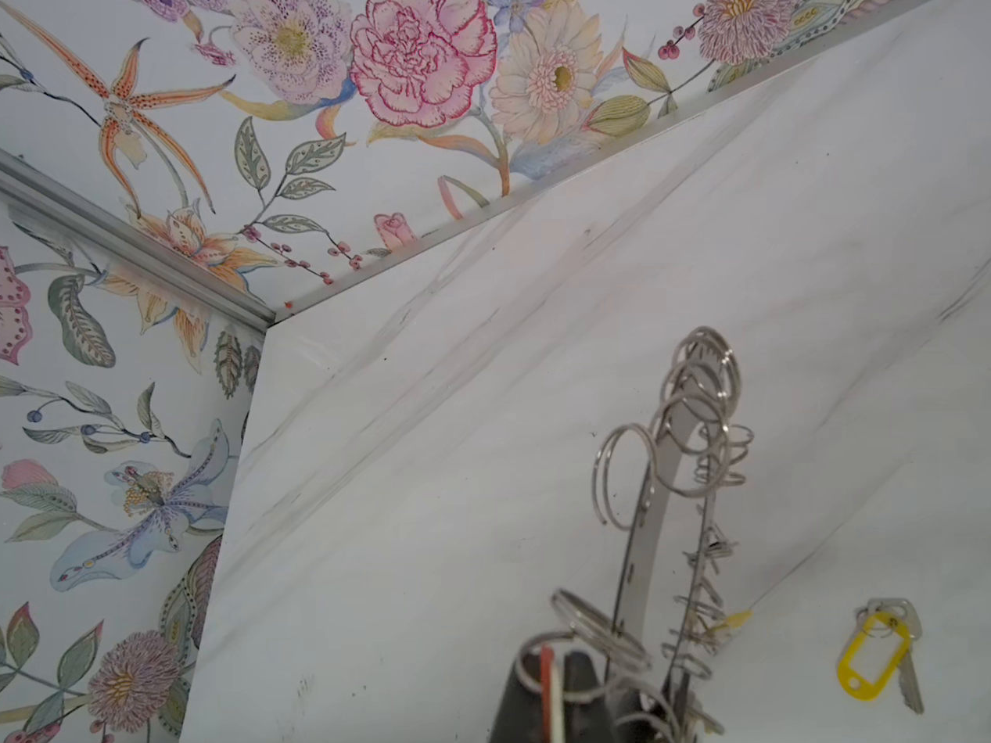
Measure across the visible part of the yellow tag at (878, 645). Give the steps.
Actual size: about 4.9 cm
Edge pixels: (847, 693), (897, 617)
Size in pixels = sqrt((897 - 847)^2 + (693 - 617)^2) = 91 px
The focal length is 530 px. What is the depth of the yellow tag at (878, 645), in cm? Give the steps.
Depth = focal length * actual size / size in pixels = 530 * 4.9 / 91 = 28.5 cm
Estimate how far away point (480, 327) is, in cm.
55.2
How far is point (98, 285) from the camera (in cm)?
63.9
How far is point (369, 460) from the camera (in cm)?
55.7
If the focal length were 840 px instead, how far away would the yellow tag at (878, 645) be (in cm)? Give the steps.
Depth = focal length * actual size / size in pixels = 840 * 4.9 / 91 = 45.2 cm
